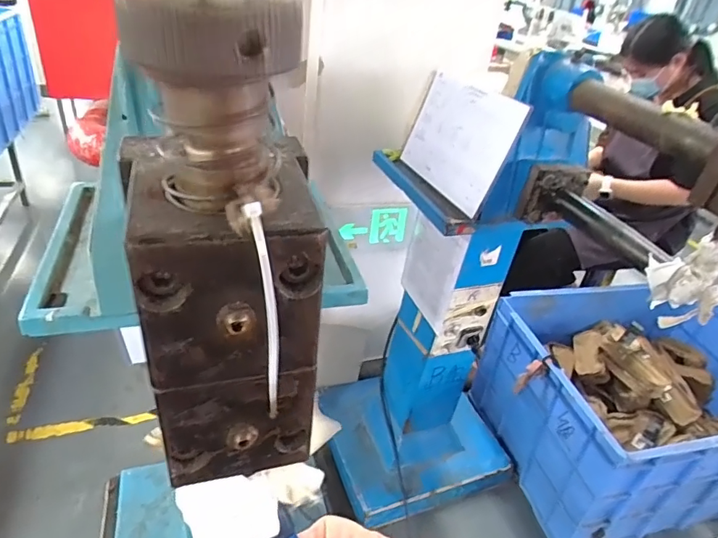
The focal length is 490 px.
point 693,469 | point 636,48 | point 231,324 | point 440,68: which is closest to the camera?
point 231,324

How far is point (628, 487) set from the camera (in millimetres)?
1078

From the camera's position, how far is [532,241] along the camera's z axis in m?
1.445

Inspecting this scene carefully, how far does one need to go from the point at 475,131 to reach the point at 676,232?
30.00 inches

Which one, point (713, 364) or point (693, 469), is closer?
point (693, 469)

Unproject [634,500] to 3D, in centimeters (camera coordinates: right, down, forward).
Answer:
(62.5, 52.6, 111.4)

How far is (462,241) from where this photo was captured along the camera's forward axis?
970 millimetres

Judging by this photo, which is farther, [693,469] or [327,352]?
[327,352]

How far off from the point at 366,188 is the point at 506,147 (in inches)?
17.61

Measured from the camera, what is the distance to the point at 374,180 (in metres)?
1.183

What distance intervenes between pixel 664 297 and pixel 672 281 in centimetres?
3.2

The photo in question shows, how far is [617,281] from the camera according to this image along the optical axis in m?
1.778

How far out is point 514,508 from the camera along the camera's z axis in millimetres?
1306

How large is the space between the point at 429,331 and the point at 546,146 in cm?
48.1

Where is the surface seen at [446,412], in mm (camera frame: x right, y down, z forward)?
(231, 377, 1290)

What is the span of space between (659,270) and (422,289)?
1.752ft

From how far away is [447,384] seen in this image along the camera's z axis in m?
1.217

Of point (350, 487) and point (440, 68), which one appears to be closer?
point (440, 68)

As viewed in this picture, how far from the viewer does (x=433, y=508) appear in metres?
1.217

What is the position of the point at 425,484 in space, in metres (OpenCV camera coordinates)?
(0.175, 0.569, 1.295)

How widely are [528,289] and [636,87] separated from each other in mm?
620

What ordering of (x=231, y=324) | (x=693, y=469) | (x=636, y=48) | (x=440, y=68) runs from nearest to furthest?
1. (x=231, y=324)
2. (x=440, y=68)
3. (x=693, y=469)
4. (x=636, y=48)

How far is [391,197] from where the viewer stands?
1.206 metres
